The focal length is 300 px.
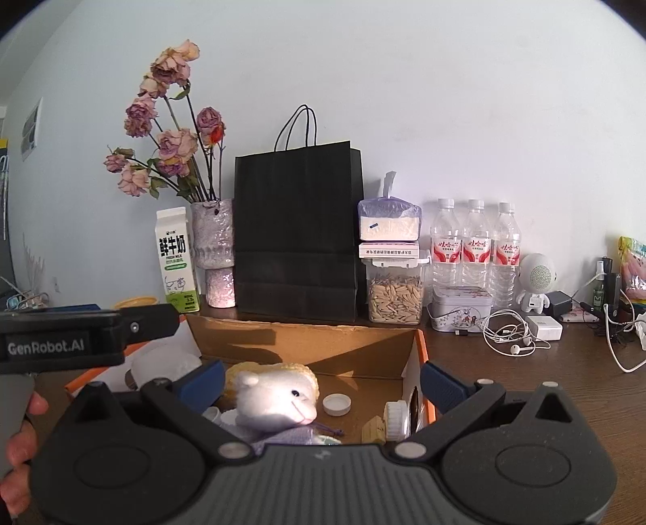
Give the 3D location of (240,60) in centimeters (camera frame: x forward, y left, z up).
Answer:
(57.2, 20.9, 58.3)

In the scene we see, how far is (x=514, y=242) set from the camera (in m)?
0.485

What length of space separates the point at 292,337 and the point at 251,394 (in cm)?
16.5

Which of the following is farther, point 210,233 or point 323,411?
point 210,233

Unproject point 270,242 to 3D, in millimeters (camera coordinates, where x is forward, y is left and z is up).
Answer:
(575, 103, 95)

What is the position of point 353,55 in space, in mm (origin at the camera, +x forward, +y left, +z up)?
(504, -66, 517)

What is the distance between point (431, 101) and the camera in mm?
494

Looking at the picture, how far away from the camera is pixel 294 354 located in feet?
1.252

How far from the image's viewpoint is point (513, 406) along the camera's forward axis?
7.3 centimetres

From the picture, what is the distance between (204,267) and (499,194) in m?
0.641

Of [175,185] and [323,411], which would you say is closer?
[323,411]

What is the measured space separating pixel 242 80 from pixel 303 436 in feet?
2.499

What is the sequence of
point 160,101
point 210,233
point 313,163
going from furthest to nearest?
1. point 160,101
2. point 210,233
3. point 313,163

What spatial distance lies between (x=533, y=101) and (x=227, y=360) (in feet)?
2.510

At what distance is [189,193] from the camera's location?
0.589 m

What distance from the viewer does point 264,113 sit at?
0.599 metres

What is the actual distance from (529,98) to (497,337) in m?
0.506

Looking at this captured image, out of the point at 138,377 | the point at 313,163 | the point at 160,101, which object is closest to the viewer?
the point at 138,377

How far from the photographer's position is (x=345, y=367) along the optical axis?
37.0 cm

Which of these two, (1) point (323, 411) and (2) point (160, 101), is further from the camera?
(2) point (160, 101)

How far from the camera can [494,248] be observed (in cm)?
50.6

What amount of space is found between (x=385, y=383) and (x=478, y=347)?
0.598 ft

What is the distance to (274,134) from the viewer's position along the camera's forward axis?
608mm
